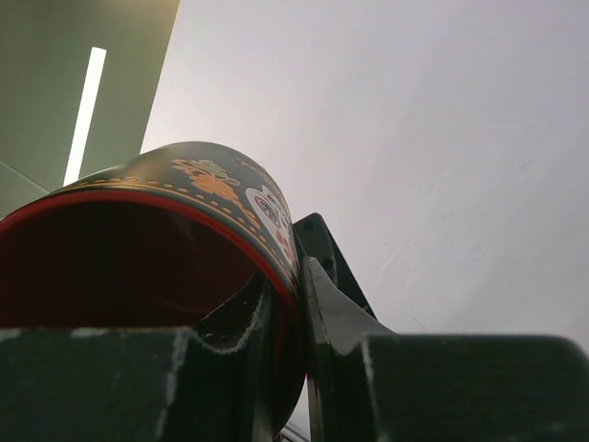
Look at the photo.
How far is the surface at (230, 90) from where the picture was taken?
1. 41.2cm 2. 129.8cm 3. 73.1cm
3. 73.1cm

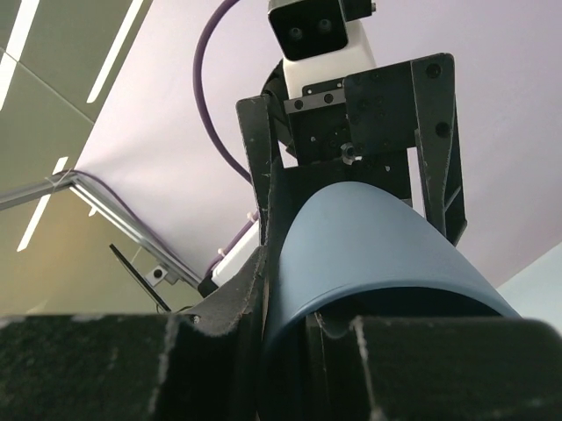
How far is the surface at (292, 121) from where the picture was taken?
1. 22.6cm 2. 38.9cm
1. 22.6cm

